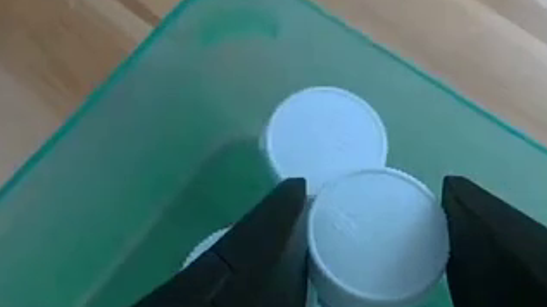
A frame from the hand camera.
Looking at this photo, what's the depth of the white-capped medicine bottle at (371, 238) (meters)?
About 0.097 metres
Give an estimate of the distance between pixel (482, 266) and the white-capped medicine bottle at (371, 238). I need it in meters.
About 0.021 metres
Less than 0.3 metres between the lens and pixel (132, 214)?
Yes
